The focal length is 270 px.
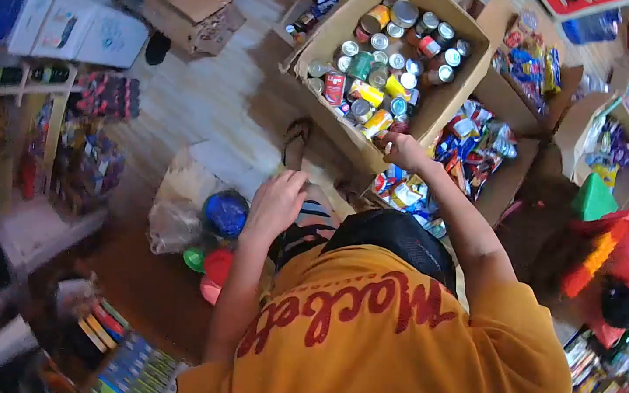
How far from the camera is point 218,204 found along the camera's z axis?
91.7 cm

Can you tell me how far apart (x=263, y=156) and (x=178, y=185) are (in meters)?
0.415

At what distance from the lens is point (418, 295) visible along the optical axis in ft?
0.794

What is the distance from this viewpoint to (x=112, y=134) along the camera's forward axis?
1.151 m

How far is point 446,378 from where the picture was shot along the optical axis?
0.153 metres

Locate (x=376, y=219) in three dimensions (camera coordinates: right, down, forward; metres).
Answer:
(0.098, 0.037, 0.420)

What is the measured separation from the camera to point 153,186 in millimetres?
1283

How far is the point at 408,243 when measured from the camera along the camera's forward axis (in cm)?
36.6

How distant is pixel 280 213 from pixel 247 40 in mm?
1065

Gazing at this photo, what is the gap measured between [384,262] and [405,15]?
0.705m

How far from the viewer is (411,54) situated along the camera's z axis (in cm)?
74.9

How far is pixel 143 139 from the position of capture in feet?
3.934

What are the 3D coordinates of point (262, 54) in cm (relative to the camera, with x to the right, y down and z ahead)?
(-24.8, -65.8, 110.9)

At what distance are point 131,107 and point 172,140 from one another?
0.329m

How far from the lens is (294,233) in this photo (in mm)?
627

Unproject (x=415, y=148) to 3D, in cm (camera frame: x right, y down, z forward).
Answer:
(18.8, -8.9, 46.8)

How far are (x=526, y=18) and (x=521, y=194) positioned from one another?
28.04 inches
